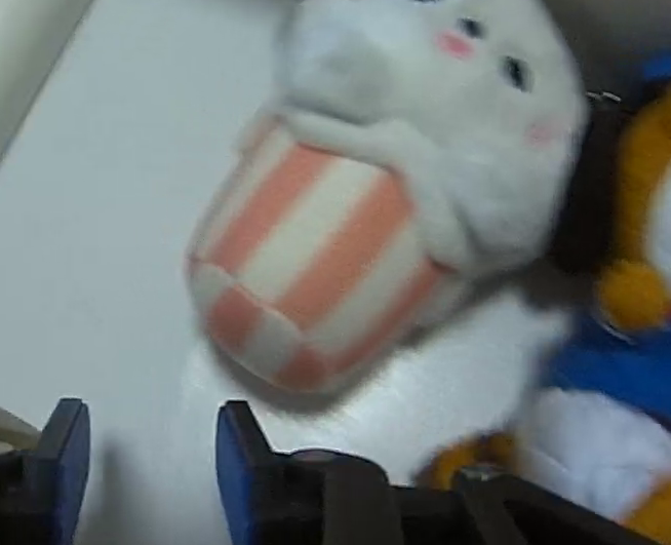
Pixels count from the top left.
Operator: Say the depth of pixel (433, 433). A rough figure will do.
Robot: 21 cm
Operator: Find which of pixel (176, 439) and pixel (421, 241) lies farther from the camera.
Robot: Pixel (176, 439)
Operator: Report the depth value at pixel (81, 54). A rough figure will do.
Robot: 23 cm
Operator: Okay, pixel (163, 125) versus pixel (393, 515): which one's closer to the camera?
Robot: Pixel (393, 515)
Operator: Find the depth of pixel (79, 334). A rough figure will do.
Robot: 21 cm
